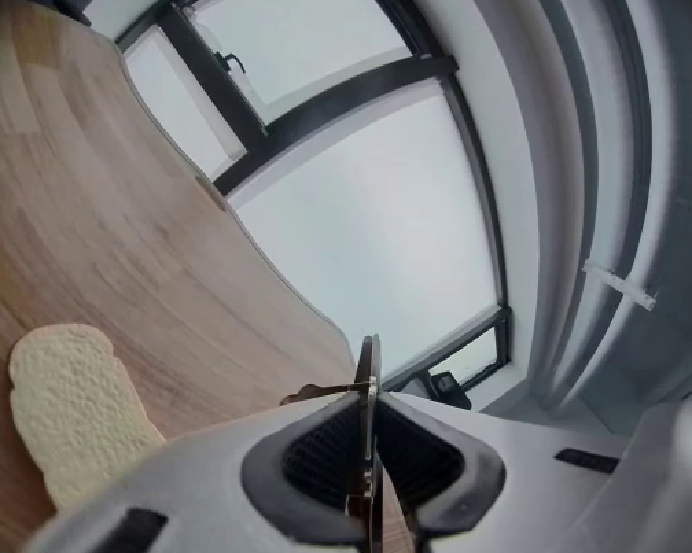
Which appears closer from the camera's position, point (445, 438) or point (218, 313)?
point (445, 438)

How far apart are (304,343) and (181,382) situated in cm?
31.9

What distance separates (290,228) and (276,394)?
0.79m

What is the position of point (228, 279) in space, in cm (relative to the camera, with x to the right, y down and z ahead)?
(-22.4, 0.3, 37.2)

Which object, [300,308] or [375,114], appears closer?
[300,308]

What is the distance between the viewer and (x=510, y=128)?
0.61 m

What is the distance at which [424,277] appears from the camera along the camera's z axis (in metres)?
1.20

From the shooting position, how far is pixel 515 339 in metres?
1.47

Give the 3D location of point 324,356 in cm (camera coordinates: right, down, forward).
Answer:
(-6.0, 21.5, 53.5)

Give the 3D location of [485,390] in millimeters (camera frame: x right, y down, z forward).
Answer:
(1426, 1170, 1671)

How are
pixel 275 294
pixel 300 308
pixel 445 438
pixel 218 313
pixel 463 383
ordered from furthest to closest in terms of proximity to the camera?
pixel 463 383 > pixel 300 308 > pixel 275 294 > pixel 218 313 > pixel 445 438

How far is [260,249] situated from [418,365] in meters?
1.40

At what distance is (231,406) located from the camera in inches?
8.35

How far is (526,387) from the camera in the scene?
5.399ft

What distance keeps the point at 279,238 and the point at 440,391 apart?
1.34 m

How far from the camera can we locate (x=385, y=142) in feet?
2.81

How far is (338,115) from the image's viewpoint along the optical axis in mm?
694

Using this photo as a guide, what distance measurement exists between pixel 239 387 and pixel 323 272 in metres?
0.85

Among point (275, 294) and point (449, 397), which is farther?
point (449, 397)

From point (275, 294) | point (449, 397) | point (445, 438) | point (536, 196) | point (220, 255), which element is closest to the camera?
point (445, 438)

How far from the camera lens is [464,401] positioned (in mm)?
1053

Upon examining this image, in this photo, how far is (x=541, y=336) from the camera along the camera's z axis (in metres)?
1.23

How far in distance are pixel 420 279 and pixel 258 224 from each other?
93.4 centimetres
